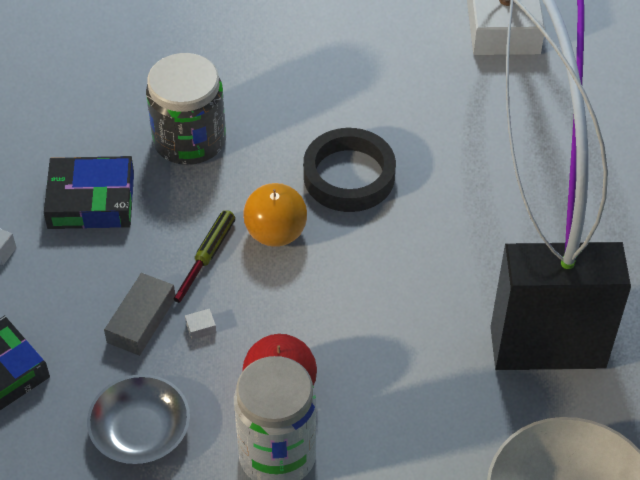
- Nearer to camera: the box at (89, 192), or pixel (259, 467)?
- pixel (259, 467)
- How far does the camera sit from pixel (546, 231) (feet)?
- 5.0 feet
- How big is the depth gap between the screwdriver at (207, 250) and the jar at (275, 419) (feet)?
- 0.8 feet
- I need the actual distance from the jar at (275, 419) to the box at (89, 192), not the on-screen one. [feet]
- 1.3 feet
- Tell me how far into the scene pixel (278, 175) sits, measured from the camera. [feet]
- 5.1 feet
